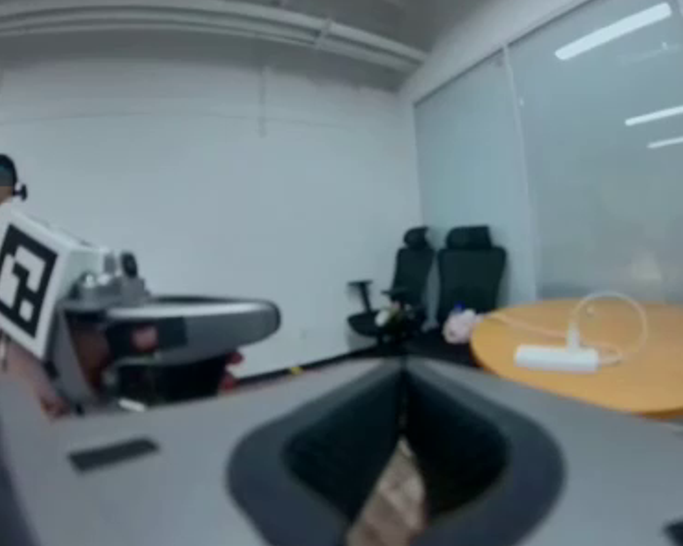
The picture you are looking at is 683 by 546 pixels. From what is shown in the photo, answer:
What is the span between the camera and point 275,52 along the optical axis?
78.85 inches

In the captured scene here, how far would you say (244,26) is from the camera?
59.88 inches

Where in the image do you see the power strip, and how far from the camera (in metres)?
(552, 356), 0.602 metres

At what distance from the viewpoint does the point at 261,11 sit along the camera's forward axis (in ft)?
4.706

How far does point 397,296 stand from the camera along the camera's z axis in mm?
1948

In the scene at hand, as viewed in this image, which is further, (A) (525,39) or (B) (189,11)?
(B) (189,11)

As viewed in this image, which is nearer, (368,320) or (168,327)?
(168,327)

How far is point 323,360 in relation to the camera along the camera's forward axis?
242.1 centimetres

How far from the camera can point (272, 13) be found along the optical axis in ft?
4.782

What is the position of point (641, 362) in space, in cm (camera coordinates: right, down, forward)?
(75.5, 27.8, 46.6)

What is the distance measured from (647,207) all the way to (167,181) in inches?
114.75

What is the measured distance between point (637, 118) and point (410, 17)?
2.391m

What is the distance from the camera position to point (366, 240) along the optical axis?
7.998ft

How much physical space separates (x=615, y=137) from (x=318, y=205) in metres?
2.080

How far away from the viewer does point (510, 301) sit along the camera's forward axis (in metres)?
1.642

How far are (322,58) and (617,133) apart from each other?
242.9cm

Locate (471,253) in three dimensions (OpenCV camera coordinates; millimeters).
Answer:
(872, -116, 1736)

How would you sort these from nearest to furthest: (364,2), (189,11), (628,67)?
1. (628,67)
2. (189,11)
3. (364,2)
